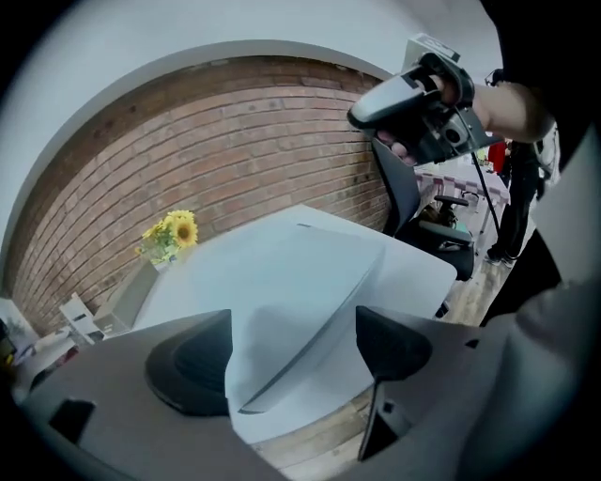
Can you tell how far the black office chair at (400, 188) is from the camera? 65.2 cm or so.
Is the point at (228, 233) in excess of 100 cm from the lens? no
Now find how far the point at (403, 173) is from the black office chair at (400, 188). Looks like 10.6 cm.
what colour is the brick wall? The brick wall is reddish brown.
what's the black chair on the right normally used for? It's for sitting on, usually at a desk.
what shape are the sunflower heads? Round, with petals around the edge
what depth is the point at (199, 180) at 44.6 cm or so.
